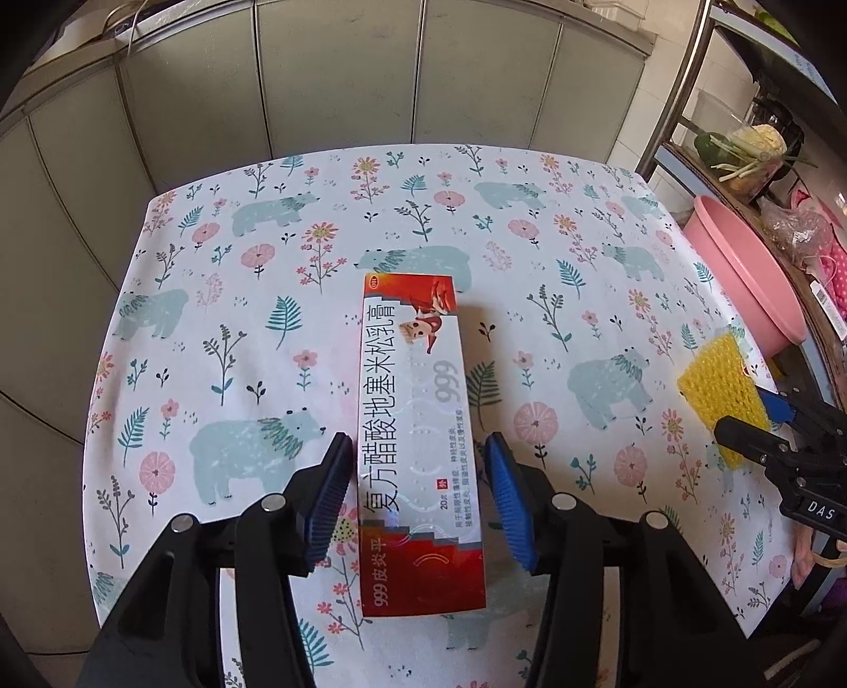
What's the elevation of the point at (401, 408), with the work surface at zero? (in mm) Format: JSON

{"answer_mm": 25}

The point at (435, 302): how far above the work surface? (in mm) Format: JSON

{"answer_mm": 24}

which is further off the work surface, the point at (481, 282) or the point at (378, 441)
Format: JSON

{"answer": "point at (378, 441)"}

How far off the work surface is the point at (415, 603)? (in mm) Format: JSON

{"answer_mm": 26}

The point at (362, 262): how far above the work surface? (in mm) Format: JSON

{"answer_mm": 0}

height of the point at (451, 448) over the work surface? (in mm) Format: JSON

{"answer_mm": 25}

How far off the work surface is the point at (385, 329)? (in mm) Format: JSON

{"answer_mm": 24}

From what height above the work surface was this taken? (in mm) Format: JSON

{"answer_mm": 132}

